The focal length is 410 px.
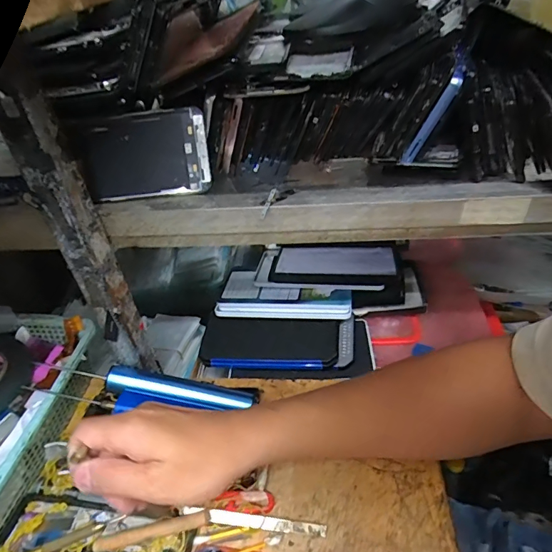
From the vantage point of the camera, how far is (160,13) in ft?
1.032

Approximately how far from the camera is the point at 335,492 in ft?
1.237

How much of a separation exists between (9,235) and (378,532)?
16.53 inches

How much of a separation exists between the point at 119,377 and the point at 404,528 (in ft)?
0.975

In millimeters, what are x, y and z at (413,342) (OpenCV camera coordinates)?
(176, 86, 533)

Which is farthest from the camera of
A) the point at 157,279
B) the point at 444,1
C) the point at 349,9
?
the point at 157,279

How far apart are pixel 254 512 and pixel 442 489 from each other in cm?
16.7

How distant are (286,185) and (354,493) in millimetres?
282

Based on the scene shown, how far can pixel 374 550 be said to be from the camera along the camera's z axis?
339 millimetres

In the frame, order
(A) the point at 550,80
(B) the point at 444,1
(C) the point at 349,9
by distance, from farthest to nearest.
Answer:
1. (B) the point at 444,1
2. (C) the point at 349,9
3. (A) the point at 550,80

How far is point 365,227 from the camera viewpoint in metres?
0.346

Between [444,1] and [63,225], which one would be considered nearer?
[63,225]

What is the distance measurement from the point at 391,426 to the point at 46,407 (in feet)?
1.038

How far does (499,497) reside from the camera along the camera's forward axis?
803 mm

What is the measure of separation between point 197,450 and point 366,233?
212mm

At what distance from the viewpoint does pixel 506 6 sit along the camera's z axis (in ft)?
1.277

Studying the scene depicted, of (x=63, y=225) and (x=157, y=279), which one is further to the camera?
(x=157, y=279)

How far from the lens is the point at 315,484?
0.385m

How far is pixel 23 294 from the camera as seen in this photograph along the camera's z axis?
0.772 metres

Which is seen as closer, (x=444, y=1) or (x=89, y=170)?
(x=89, y=170)

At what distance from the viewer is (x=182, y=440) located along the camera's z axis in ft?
0.923

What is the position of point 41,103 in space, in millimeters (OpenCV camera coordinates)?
(-161, -118, 285)

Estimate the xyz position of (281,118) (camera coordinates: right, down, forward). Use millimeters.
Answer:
(5, -138, 364)
